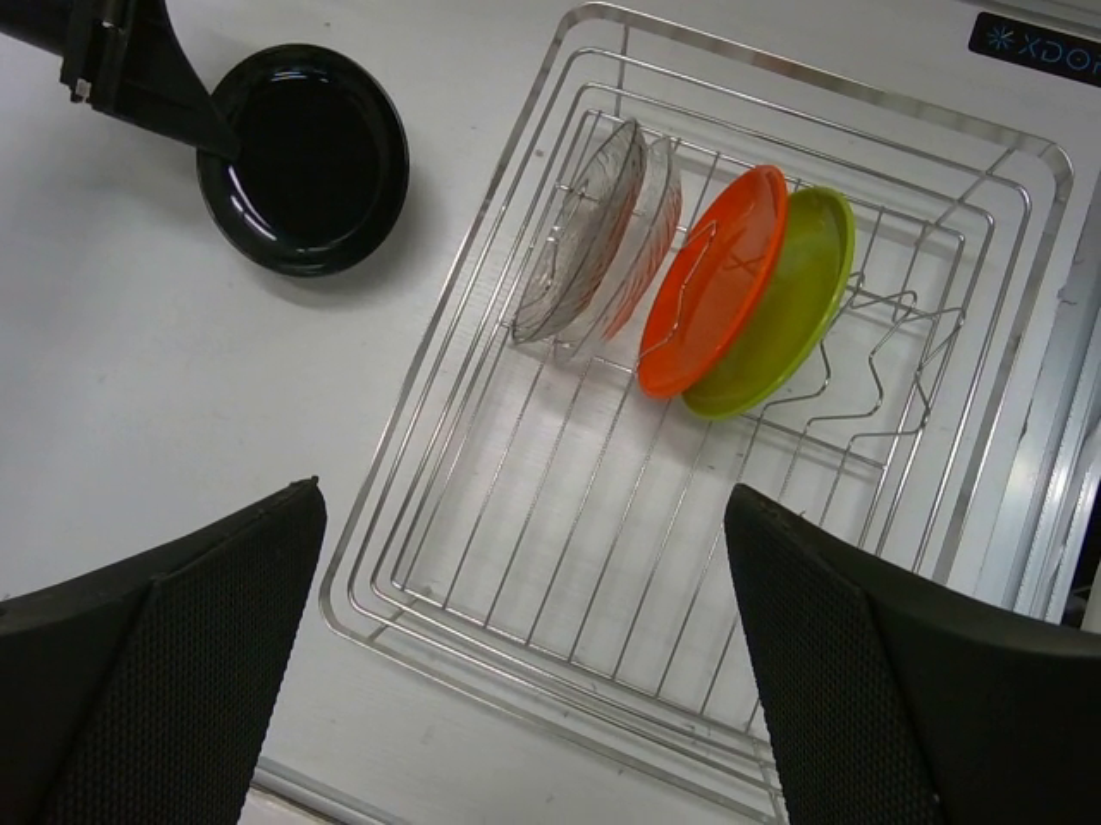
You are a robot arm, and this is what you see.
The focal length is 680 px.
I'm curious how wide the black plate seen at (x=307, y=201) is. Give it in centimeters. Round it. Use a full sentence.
Width-wise, the black plate seen at (x=307, y=201) comes in at 12 cm.
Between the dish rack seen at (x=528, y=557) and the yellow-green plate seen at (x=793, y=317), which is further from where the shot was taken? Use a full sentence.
Of the yellow-green plate seen at (x=793, y=317) and the dish rack seen at (x=528, y=557), the one with the larger depth is the dish rack.
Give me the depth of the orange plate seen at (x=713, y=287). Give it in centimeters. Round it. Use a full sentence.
The camera is separated from the orange plate seen at (x=713, y=287) by 41 cm.
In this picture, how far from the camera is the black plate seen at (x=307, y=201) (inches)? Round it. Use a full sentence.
Measured from the camera, the black plate seen at (x=307, y=201) is 19 in away.
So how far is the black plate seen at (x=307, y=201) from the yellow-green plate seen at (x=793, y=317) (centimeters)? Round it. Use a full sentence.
The black plate seen at (x=307, y=201) and the yellow-green plate seen at (x=793, y=317) sit about 34 cm from each other.
